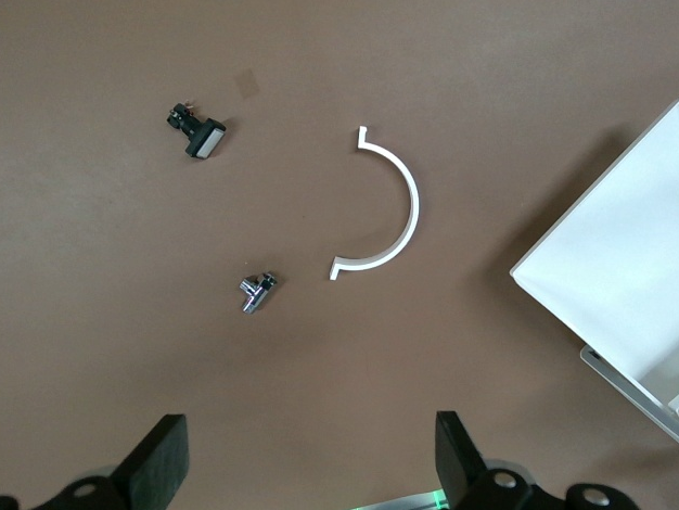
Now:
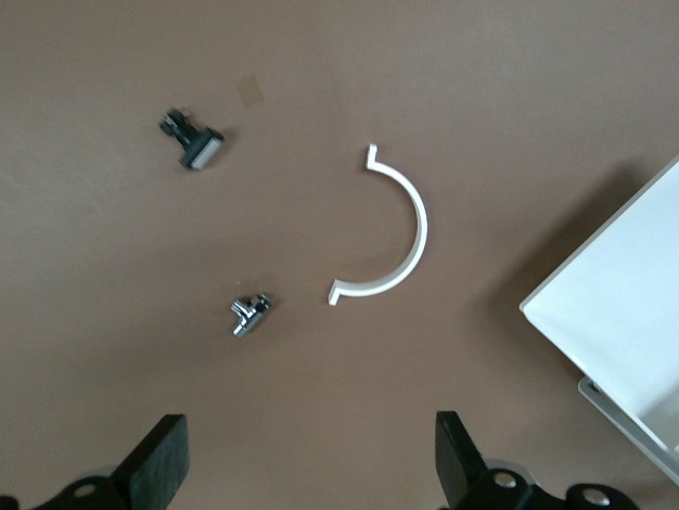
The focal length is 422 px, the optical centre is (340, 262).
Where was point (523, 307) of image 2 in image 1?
[513, 272]
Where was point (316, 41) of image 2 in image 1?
[304, 32]
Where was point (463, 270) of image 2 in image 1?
[458, 243]
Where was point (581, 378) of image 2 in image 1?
[583, 346]
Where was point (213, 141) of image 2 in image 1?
[215, 131]
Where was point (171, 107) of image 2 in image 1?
[177, 102]
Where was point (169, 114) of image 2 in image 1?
[175, 108]
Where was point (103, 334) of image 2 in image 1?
[126, 315]
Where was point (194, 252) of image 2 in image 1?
[204, 235]
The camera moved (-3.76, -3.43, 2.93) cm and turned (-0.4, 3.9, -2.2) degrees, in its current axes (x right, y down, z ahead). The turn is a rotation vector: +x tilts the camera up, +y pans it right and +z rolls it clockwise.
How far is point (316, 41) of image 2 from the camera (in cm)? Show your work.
Same point in image 1: (304, 32)
Lens distortion: small
Without the rotation = (304, 32) rotated by (0.4, -3.9, 2.2) degrees = (284, 25)
Disparity in x = 284 − 316 = -32 px
Pixels from centre = 284 − 340 = -56 px
Depth = (focal length × move right − pixels from centre × move ahead) ÷ disparity = (422 × (-3.76) − (-56) × 2.93) ÷ (-32) = (-1586.72 − (-164.08)) ÷ (-32) = -1422.64 ÷ (-32) = 44.5 cm
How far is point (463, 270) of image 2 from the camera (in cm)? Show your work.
Same point in image 1: (458, 243)
Lens distortion: small
Without the rotation = (458, 243) rotated by (0.4, -3.9, 2.2) degrees = (428, 244)
Disparity in x = 428 − 463 = -35 px
Pixels from centre = 428 − 340 = 88 px
Depth = (focal length × move right − pixels from centre × move ahead) ÷ disparity = (422 × (-3.76) − 88 × 2.93) ÷ (-35) = (-1586.72 − 257.84) ÷ (-35) = -1844.56 ÷ (-35) = 52.7 cm
